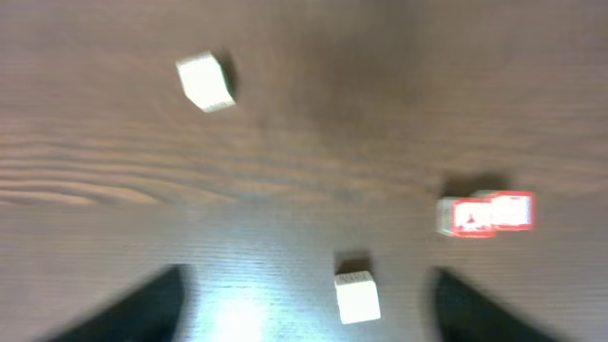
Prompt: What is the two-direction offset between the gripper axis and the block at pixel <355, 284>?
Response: 4.0 cm right; 11.7 cm down

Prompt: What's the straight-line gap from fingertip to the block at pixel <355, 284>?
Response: roughly 16.6 cm

